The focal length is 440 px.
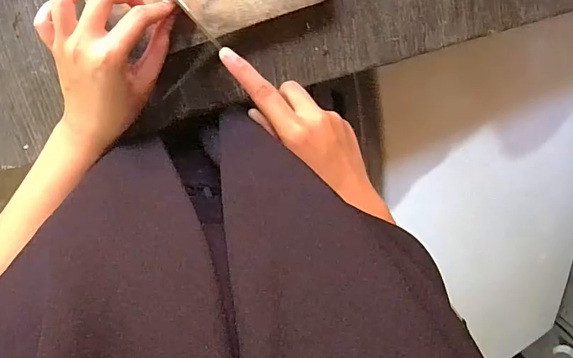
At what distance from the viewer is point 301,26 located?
381mm

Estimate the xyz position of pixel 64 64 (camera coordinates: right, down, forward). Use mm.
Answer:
(-162, -84, 285)

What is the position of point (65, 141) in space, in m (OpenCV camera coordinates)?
(-0.172, -0.027, 0.311)

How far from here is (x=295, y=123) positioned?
32.7 cm

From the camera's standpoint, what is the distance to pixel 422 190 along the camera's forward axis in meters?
0.609

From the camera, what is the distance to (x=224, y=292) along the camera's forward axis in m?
0.192

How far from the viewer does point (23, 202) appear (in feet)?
1.031

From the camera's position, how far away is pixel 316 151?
0.327 metres

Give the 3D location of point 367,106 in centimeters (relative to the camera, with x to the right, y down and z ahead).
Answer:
(11.1, -9.4, 58.2)

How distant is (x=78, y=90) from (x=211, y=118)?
11.7cm

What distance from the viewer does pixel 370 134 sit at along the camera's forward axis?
598mm

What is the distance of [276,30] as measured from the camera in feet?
1.231

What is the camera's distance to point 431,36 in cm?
43.0
